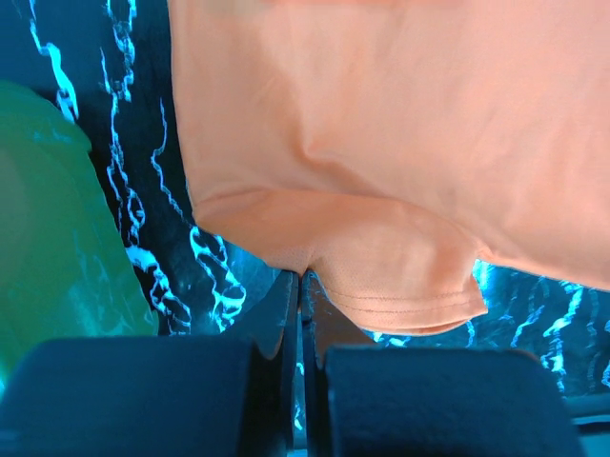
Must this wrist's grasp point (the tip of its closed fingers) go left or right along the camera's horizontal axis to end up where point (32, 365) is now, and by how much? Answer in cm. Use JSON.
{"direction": "left", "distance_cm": 2.2}

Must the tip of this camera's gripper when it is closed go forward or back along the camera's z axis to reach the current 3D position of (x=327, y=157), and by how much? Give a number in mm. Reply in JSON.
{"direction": "forward", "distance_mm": 96}

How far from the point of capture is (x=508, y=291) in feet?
1.01

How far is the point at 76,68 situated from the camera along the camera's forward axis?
24.9 cm

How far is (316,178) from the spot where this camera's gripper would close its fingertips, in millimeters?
114

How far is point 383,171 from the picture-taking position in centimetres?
25.0

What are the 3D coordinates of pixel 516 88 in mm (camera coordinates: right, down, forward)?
(139, -95, 243)

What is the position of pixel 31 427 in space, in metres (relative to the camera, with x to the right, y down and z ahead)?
(-0.022, 0.015, 0.029)

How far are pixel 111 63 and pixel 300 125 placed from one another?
13.7 centimetres

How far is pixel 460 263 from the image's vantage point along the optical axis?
259 mm

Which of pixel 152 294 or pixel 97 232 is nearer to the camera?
pixel 97 232

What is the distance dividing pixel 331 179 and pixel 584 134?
0.18 metres

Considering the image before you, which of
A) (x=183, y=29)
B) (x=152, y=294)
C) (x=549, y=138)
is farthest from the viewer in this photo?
(x=152, y=294)

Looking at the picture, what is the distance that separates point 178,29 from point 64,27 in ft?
0.27

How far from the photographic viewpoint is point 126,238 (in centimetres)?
27.9

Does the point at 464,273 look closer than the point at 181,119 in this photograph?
No

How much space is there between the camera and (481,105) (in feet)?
0.80

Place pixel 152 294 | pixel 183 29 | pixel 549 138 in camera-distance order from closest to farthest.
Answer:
pixel 183 29 → pixel 549 138 → pixel 152 294

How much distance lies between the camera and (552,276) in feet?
0.91

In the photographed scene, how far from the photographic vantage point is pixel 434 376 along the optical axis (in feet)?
0.10

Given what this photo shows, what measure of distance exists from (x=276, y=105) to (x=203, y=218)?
89mm

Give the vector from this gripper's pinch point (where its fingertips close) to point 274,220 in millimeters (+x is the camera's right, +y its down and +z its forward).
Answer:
(-19, -27, 91)

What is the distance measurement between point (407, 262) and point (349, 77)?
130 millimetres

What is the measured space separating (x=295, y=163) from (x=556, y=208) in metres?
0.18

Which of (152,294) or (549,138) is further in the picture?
(152,294)

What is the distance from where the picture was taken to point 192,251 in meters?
0.29

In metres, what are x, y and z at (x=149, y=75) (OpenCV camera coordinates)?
(-0.108, -0.108, 0.253)
